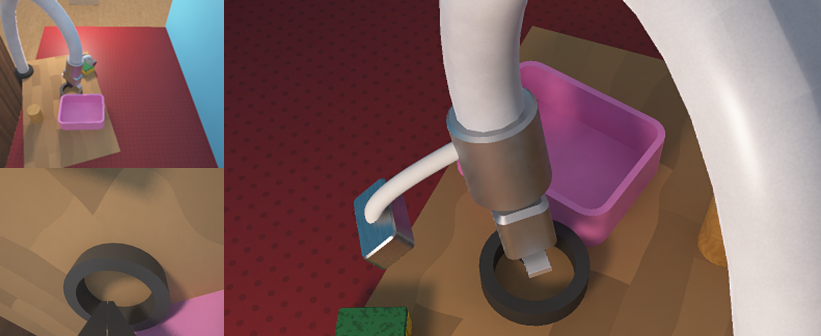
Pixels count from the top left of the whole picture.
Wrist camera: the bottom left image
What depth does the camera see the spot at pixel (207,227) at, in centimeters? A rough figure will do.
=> ~11 centimeters
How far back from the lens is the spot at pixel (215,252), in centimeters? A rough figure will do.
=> ~12 centimeters
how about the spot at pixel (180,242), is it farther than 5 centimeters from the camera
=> yes
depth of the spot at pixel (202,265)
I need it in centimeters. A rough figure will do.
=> ~13 centimeters
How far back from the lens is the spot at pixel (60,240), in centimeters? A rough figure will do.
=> ~14 centimeters
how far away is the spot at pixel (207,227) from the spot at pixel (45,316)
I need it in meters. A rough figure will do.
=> ~0.24 meters
